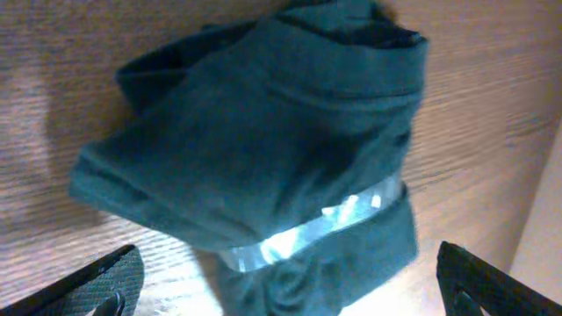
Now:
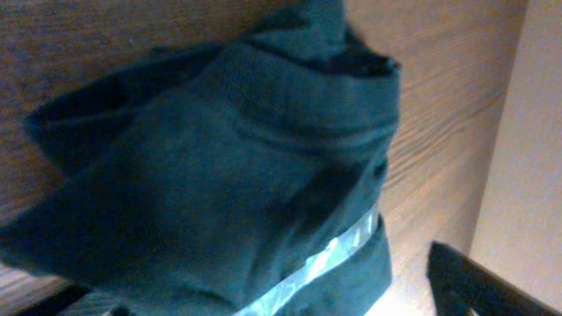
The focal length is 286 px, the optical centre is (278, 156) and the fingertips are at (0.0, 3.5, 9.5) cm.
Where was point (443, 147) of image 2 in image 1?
[491, 157]
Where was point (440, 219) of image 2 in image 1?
[480, 229]
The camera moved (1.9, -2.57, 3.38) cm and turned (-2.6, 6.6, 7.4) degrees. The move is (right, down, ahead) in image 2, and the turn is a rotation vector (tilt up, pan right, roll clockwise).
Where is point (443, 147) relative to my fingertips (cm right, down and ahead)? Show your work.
In image 1: (491, 157)
Lens distortion: small
Without the rotation = (491, 157) rotated by (2.6, -6.6, -7.4) degrees = (442, 121)
Parallax in y = 121 − 147 = -26 px
Pixels from centre = 121 − 156 = -35 px
Depth = (focal length × move down − pixels from centre × move ahead) / parallax = (286 × (-2.57) − (-35) × 3.38) / (-26) = (-735.02 − (-118.3)) / (-26) = -616.72 / (-26) = 23.7 cm
Right of the camera = (x − centre x) × depth / focal length = (443 − 278) × 23.7 / 286 = 13.7 cm
Down from the camera = (y − centre y) × depth / focal length = (147 − 156) × 23.7 / 286 = -0.7 cm
From the fingertips = (right, down, depth) − fingertips = (13.7, -0.7, 23.7) − (0.0, 3.5, 9.5) = (13.7, -4.2, 14.2) cm
Between the fingers? no
